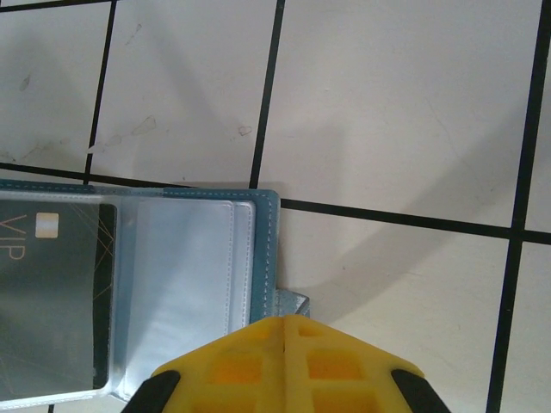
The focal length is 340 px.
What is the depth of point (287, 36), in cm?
14.8
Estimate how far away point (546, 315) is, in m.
0.110
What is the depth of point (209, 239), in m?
0.143
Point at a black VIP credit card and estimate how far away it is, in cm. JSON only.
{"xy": [56, 244], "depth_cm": 14.8}
